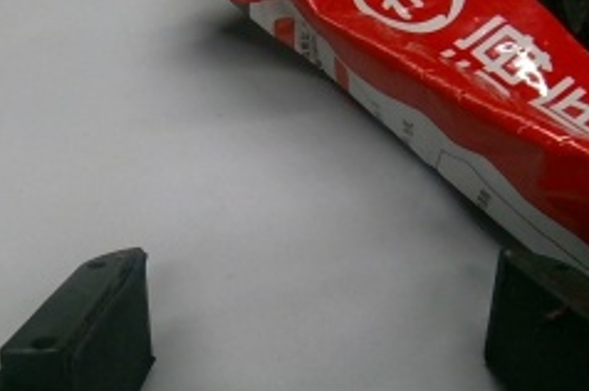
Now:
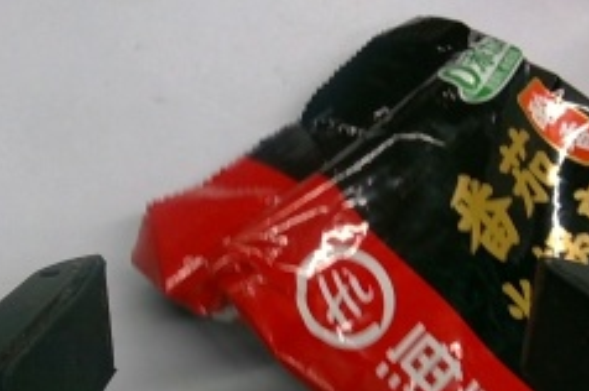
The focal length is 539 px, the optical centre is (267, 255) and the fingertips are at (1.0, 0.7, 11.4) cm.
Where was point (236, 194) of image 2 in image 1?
out of view
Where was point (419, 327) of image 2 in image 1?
[497, 20]
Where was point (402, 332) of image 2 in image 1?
[474, 24]
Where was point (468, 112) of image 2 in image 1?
out of view
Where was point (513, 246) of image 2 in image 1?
out of view
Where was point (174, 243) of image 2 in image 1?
out of view
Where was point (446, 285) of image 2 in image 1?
out of view
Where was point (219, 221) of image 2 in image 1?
out of view
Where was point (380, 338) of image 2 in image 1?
[447, 26]
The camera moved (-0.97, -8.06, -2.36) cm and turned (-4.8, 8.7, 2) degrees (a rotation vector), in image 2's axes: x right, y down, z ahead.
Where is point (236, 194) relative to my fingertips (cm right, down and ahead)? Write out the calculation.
Match in image 1: out of view, so can't triangulate
Depth by eye ≈ 15.1 cm
Right of the camera = (x - centre x) × depth / focal length = (236 - 267) × 15.1 / 539 = -0.9 cm
Down from the camera = (y - centre y) × depth / focal length = (194 - 255) × 15.1 / 539 = -1.7 cm
From the fingertips = (right, down, depth) - fingertips = (-0.9, -1.7, 15.1) - (1.0, 0.7, 11.4) = (-1.9, -2.4, 3.7) cm
Between the fingers? no
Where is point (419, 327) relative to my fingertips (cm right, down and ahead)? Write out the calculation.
Match in image 1: (497, 20)
Lens distortion: small
With the camera's turn undone = (497, 20) rotated by (4.8, -8.7, -2) degrees = (404, -29)
Shift in y = -29 - 327 = -356 px
Pixels from centre = -29 - 255 = -284 px
Depth = (focal length × move down - pixels from centre × move ahead) / shift = (539 × (-8.06) - (-284) × (-2.36)) / (-356) = (-4344.34 - 670.24) / (-356) = -5014.58 / (-356) = 14.1 cm
Right of the camera = (x - centre x) × depth / focal length = (419 - 267) × 14.1 / 539 = 4.0 cm
Down from the camera = (y - centre y) × depth / focal length = (327 - 255) × 14.1 / 539 = 1.9 cm
From the fingertips = (right, down, depth) - fingertips = (4.0, 1.9, 14.1) - (1.0, 0.7, 11.4) = (3.0, 1.2, 2.7) cm
Between the fingers? no
